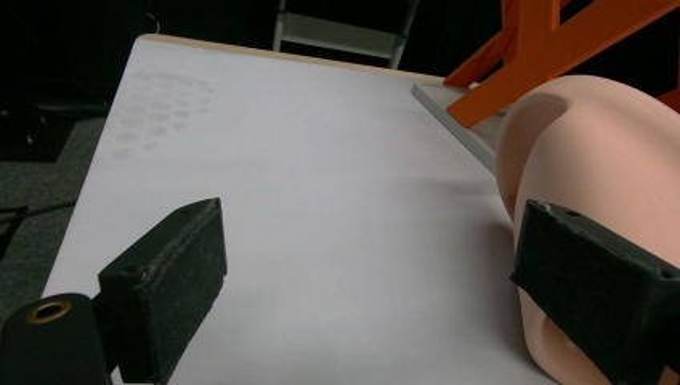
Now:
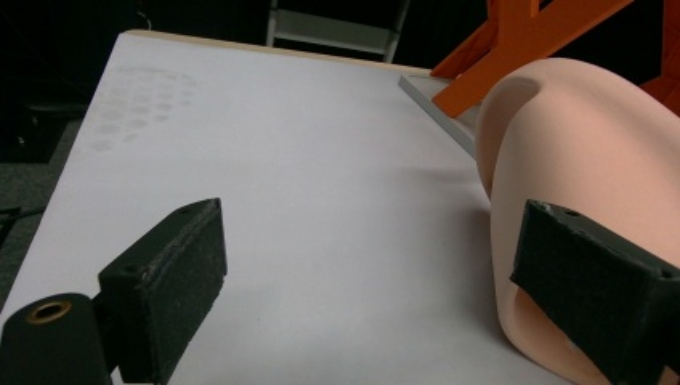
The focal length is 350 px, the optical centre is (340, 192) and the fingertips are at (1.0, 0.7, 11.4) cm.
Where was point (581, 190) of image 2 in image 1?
[609, 204]
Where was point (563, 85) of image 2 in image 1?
[591, 103]
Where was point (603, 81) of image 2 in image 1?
[630, 98]
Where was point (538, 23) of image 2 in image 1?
[558, 36]
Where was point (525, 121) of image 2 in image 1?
[552, 138]
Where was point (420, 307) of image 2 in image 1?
[434, 319]
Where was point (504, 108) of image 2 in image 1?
[529, 124]
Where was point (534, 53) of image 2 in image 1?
[555, 67]
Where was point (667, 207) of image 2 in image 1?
out of view
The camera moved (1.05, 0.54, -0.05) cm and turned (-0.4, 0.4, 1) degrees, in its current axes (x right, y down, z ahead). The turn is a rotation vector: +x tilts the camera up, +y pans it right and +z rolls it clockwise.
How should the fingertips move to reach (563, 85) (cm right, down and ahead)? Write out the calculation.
In image 1: (591, 103)
Lens distortion: small
Corrected for the turn = (591, 103) rotated by (0.4, -0.4, -1) degrees = (586, 97)
Shift in x = 586 - 563 = 23 px
Pixels from centre = 586 - 340 = 246 px
Depth = (focal length * move right - pixels from centre * move ahead) / shift = (350 * 1.05 - 246 * (-0.05)) / 23 = (367.5 - (-12.3)) / 23 = 379.8 / 23 = 16.5 cm
Right of the camera ≈ 10.7 cm
Down from the camera ≈ -5.1 cm
From the fingertips = (right, down, depth) - fingertips = (10.7, -5.1, 16.5) - (1.0, 0.7, 11.4) = (9.7, -5.8, 5.1) cm
Would closing now pinch that exact spot? no
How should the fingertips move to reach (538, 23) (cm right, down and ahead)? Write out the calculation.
In image 1: (558, 36)
Lens distortion: small
Corrected for the turn = (558, 36) rotated by (0.4, -0.4, -1) degrees = (553, 30)
Shift in x = 553 - 538 = 15 px
Pixels from centre = 553 - 340 = 213 px
Depth = (focal length * move right - pixels from centre * move ahead) / shift = (350 * 1.05 - 213 * (-0.05)) / 15 = (367.5 - (-10.65)) / 15 = 378.15 / 15 = 25.2 cm
Right of the camera ≈ 14.4 cm
Down from the camera ≈ -12.4 cm
From the fingertips = (right, down, depth) - fingertips = (14.4, -12.4, 25.2) - (1.0, 0.7, 11.4) = (13.4, -13.1, 13.8) cm
Would closing now pinch that exact spot? no
